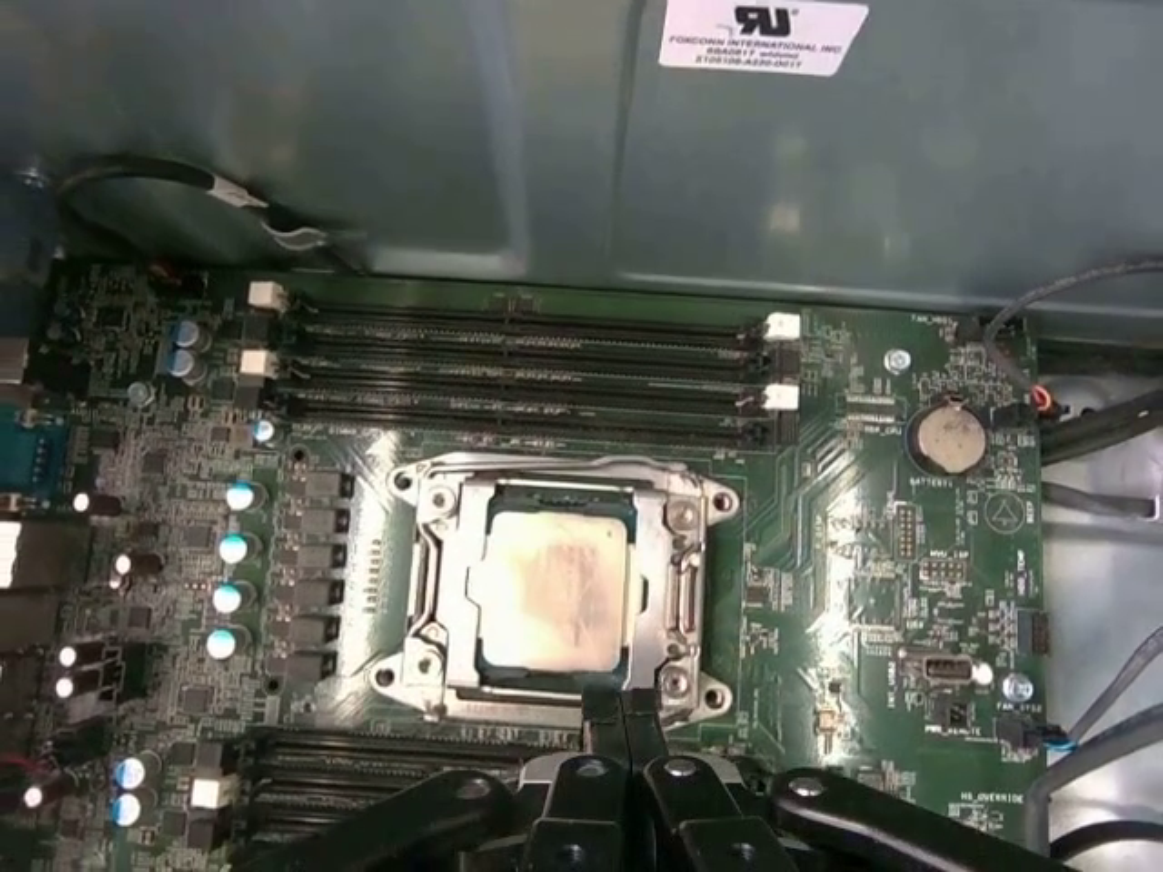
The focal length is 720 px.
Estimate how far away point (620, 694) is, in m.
0.15
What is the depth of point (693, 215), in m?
0.17
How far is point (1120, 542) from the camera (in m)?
0.23
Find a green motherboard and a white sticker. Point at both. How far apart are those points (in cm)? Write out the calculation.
Green motherboard: pixel (874, 622), depth ≈ 20.8 cm
White sticker: pixel (709, 35), depth ≈ 11.3 cm
Difference in the image plane ≈ 13.4 cm
Depth difference = 20.8 - 11.3 = 9.5 cm
Straight-line distance = √(difference in the image plane² + depth difference²) = √(13.4² + 9.5²) = 16.4 cm
